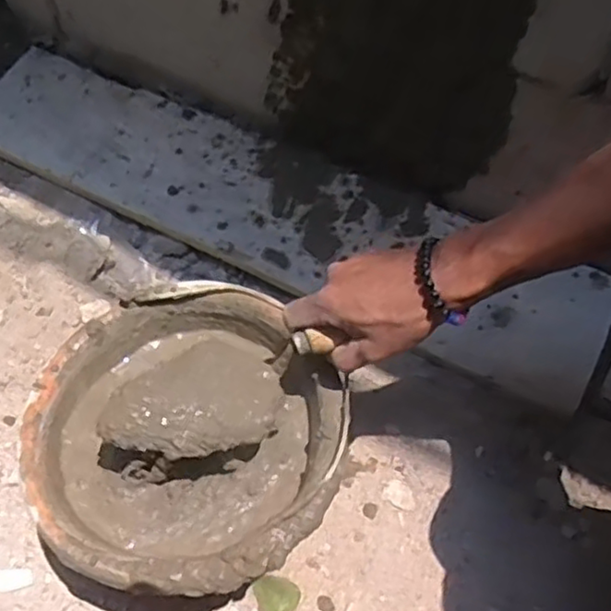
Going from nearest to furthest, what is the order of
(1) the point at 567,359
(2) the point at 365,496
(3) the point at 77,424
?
(3) the point at 77,424, (2) the point at 365,496, (1) the point at 567,359

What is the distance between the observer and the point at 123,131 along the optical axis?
896mm

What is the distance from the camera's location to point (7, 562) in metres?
0.605

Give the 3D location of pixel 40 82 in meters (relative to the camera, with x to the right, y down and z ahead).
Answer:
(-0.372, -0.311, 0.955)

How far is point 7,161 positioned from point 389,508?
664mm

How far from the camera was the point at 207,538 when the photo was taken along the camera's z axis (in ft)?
1.668

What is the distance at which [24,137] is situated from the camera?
3.008 ft

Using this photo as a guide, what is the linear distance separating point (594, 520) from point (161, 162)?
25.13 inches

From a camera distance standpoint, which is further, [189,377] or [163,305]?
[163,305]

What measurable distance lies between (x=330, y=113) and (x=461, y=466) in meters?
0.428

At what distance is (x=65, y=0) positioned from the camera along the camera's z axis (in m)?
0.908

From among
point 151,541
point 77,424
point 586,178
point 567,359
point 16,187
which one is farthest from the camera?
point 16,187

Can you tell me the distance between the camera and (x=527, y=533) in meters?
0.629

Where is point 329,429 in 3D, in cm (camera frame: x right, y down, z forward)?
(1.8, 9.4, 51.3)

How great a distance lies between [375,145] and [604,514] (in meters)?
0.465

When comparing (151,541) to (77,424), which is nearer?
(151,541)

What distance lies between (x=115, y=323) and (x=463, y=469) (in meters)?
0.359

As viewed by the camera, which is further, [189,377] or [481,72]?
[481,72]

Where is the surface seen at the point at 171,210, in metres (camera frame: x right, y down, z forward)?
(-0.165, -0.115, 0.833)

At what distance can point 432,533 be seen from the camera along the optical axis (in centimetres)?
63.3

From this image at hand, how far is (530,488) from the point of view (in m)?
0.650

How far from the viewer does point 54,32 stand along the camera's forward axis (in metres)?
0.964
